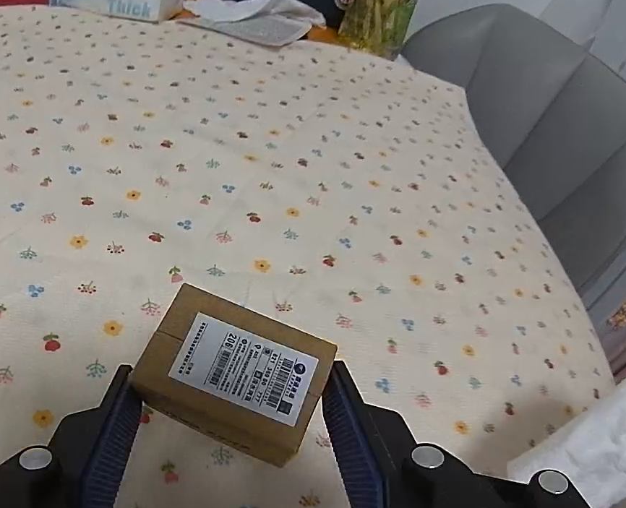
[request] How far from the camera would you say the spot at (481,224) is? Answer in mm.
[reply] I'd estimate 322 mm.
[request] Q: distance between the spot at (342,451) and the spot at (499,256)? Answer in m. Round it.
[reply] I'd say 0.25 m.
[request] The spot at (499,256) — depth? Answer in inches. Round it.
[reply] It's 12 in away.
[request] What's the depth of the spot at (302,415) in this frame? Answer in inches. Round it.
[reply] Estimated at 4 in.
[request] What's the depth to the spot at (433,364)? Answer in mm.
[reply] I'd say 211 mm.
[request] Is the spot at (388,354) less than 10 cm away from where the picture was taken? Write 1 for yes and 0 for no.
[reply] 0
